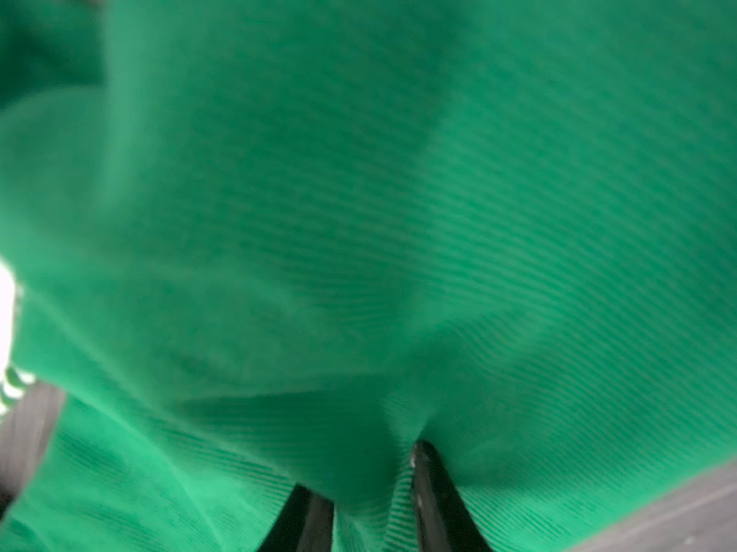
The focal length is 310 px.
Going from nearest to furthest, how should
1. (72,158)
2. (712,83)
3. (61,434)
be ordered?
(712,83) → (72,158) → (61,434)

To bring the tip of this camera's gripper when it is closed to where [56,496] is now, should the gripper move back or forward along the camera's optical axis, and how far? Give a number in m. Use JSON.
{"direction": "forward", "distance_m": 0.043}

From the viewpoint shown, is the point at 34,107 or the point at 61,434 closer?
the point at 34,107

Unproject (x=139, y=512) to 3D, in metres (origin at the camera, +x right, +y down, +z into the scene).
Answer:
(-0.089, 0.087, 0.127)

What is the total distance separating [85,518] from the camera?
5.35 inches

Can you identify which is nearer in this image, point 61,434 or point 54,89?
point 54,89

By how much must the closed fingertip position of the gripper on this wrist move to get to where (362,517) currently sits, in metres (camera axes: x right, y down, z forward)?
(-0.008, 0.007, -0.016)

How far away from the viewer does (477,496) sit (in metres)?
0.088

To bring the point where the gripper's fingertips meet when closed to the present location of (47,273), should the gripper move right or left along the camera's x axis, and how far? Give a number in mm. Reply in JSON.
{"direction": "left", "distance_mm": 82}

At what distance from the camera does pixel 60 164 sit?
7.0 cm

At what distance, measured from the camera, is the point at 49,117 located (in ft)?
0.235

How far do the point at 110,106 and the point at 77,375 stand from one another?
0.075 metres

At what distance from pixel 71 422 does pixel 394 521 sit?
0.130 metres

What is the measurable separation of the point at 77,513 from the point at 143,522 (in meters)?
0.033

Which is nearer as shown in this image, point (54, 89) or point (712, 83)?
point (712, 83)

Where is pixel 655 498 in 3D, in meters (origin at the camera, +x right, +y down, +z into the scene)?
(0.078, 0.056, 0.079)

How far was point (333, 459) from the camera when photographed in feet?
0.258

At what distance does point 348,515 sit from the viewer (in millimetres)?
78

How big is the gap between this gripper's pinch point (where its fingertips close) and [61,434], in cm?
13.3

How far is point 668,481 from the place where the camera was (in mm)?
76

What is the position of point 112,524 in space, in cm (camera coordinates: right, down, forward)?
(-10.4, 9.4, 13.3)

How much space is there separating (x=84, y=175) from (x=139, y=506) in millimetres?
121

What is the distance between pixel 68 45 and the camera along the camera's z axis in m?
0.070

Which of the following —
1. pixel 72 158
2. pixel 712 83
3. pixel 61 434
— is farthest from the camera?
pixel 61 434

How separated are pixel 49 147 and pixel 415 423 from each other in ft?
0.345

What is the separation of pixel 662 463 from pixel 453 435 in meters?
0.053

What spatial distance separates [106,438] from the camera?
0.409 ft
